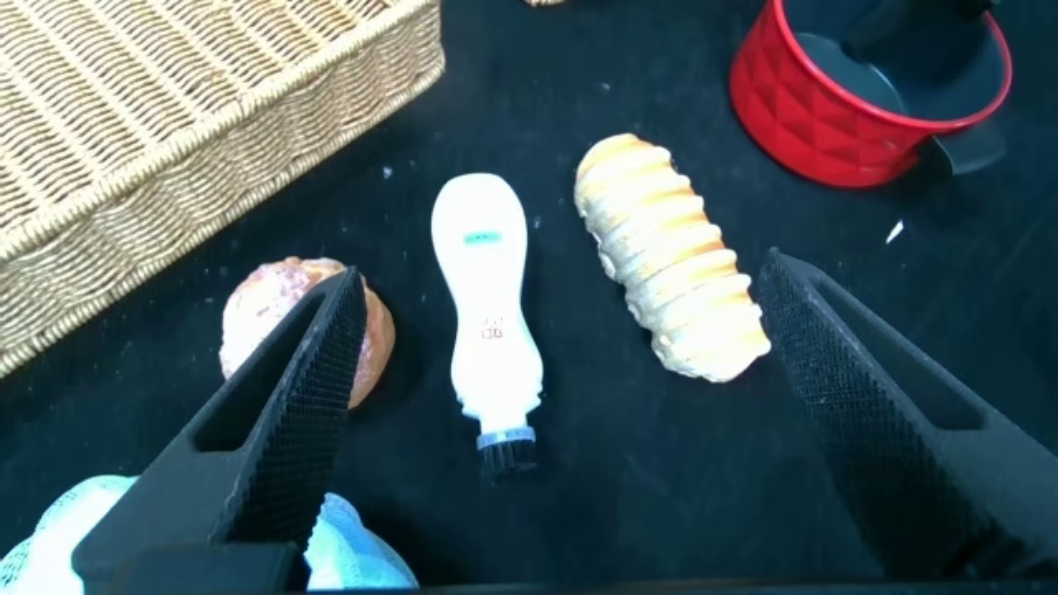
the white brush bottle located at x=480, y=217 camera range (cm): 27
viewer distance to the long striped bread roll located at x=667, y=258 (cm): 27
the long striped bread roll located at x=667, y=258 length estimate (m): 0.14
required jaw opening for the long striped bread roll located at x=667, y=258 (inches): 2
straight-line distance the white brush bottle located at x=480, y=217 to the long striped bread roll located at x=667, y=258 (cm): 10
